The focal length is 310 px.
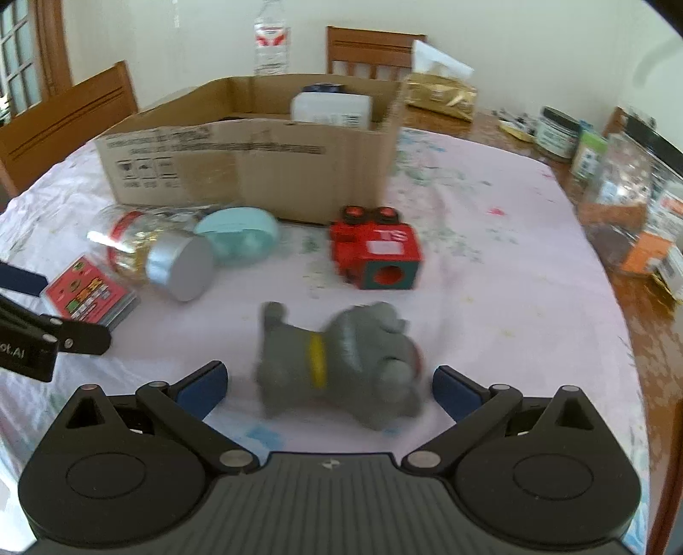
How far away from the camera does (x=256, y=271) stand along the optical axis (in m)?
0.195

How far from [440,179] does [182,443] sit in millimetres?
302

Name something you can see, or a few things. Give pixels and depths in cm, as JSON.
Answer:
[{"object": "red toy vehicle", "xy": [376, 252], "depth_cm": 17.0}]

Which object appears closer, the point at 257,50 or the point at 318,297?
the point at 318,297

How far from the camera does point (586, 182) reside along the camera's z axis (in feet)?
1.110

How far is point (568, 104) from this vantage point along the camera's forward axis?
2.908ft

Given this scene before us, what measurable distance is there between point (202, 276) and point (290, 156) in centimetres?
9.0

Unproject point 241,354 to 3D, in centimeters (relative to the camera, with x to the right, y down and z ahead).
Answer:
(-4.5, 3.2, 15.6)

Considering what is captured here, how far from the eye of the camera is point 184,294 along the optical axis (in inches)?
6.50

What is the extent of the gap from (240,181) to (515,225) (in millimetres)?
227

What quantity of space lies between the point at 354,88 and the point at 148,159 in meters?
0.269

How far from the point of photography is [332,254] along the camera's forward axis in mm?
197

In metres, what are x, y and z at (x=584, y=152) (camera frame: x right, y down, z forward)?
(0.373, -0.206, 0.318)

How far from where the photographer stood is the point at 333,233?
184mm

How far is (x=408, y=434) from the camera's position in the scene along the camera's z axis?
0.426 feet

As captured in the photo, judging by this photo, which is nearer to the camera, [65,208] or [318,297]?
[318,297]

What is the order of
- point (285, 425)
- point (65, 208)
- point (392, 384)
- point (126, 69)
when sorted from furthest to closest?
point (126, 69) → point (65, 208) → point (285, 425) → point (392, 384)

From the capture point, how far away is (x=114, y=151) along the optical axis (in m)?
0.201
